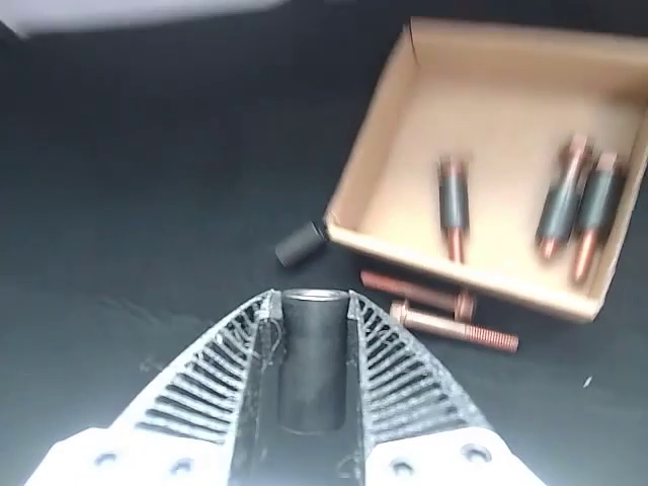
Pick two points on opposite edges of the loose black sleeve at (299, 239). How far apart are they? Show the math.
True size ≈ 2.2 cm
Edges: (293, 231), (310, 256)
Size in the image = √((310 − 293)² + (256 − 231)²) = 30 px
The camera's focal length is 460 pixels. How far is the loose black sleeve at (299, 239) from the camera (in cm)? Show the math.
Distance = focal length × true size / size in the image = 460 × 2.2 / 30 = 33.7 cm
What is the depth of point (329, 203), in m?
0.339
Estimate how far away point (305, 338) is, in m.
0.125
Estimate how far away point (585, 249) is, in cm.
26.3
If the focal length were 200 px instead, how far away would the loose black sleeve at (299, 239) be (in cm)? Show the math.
Distance = focal length × true size / size in the image = 200 × 2.2 / 30 = 14.7 cm
